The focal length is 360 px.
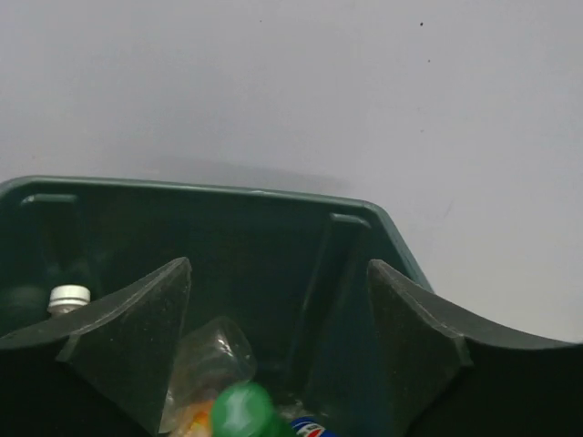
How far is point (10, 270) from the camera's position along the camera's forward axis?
27.0cm

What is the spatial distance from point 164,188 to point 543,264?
429 mm

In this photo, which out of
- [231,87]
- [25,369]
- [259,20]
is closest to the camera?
[25,369]

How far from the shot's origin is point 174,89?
0.323 m

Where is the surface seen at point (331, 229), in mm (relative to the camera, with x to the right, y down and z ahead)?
(35, 7, 340)

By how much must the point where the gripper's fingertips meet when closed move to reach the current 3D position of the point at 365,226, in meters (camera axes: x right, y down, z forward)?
(0.072, -0.016, 0.176)

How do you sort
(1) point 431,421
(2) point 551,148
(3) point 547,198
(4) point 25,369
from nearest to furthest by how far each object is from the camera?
1. (4) point 25,369
2. (1) point 431,421
3. (2) point 551,148
4. (3) point 547,198

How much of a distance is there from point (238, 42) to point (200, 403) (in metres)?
0.338

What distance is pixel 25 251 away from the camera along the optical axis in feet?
0.930

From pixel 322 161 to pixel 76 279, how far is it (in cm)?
25.9

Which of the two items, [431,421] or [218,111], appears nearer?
[431,421]

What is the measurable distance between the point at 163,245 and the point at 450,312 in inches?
11.36

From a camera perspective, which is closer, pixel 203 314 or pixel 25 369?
pixel 25 369

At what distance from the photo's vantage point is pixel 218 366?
34.2 centimetres

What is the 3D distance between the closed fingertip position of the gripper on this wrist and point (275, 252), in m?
0.200

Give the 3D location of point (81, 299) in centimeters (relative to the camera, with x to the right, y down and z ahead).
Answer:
(-19.3, 6.9, 32.1)

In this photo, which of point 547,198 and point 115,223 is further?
point 547,198

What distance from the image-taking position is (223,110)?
0.334 meters

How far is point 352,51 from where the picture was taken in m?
0.310

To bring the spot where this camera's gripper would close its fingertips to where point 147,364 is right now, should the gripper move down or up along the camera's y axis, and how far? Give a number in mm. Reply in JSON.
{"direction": "down", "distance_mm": 22}

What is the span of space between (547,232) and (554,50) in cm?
19.1

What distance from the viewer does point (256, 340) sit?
1.344 ft

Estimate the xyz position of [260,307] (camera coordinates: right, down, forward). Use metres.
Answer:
(-0.037, 0.091, 0.384)

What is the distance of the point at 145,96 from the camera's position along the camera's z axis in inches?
12.84

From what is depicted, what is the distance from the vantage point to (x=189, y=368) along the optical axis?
34.4 cm

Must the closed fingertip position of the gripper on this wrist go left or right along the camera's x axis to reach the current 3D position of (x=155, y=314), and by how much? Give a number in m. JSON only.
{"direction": "left", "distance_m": 0.035}

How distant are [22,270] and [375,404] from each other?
30.6cm
